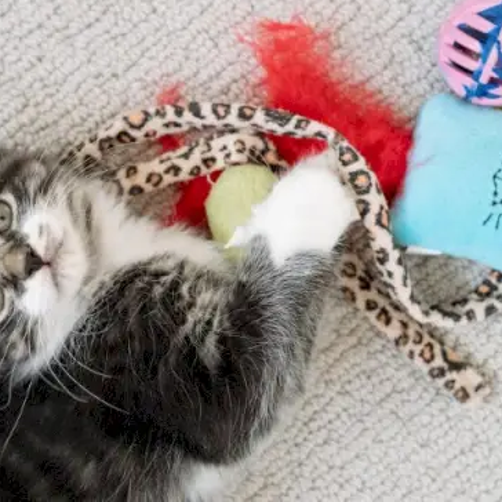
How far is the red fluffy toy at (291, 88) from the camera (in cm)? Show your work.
Edges: (180, 185), (402, 183)
True size ≈ 8.6 cm
Size in the image = sqrt((402 - 180)^2 + (185 - 183)^2) = 222 px
Focal length ≈ 1250 px
Depth = focal length * true size / size in the image = 1250 * 8.6 / 222 = 48.4 cm
